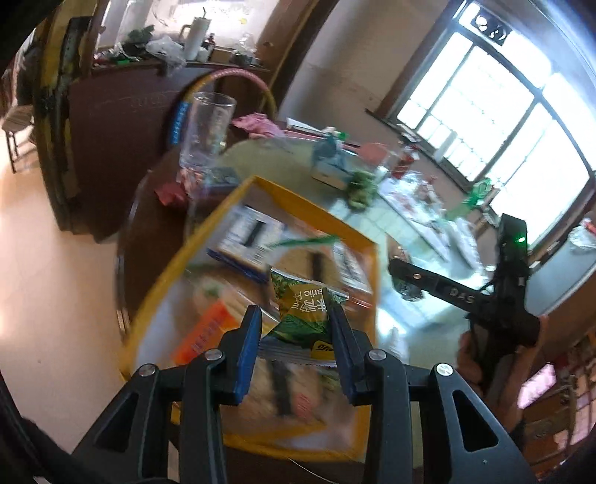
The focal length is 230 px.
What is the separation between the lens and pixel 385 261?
1.414 ft

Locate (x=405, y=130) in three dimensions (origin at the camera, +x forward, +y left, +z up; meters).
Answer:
(1.374, -0.804, 0.887)

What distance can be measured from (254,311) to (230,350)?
30 mm

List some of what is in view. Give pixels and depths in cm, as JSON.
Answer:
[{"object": "green snack packet", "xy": [304, 317], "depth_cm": 11.6}, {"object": "yellow-rimmed box", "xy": [320, 212], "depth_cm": 35.0}]

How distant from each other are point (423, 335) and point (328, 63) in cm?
198.9

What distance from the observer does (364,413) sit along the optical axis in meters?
0.181

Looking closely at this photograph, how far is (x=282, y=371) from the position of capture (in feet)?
0.535

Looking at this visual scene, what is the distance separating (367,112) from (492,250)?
146.3 cm

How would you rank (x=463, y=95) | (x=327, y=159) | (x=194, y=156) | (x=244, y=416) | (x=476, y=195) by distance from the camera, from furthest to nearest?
(x=463, y=95) > (x=476, y=195) > (x=327, y=159) > (x=194, y=156) > (x=244, y=416)

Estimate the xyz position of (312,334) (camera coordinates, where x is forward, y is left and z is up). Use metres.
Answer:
(0.112, -0.009, -0.042)

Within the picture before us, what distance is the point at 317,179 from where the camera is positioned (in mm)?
493

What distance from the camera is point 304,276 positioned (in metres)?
0.241

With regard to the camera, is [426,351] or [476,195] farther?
[476,195]

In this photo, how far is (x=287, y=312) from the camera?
4.67 inches

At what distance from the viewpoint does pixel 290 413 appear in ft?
0.470

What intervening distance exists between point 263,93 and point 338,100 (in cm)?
63.2

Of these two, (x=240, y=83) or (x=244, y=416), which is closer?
(x=244, y=416)

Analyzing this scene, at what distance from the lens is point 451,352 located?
1.259 feet
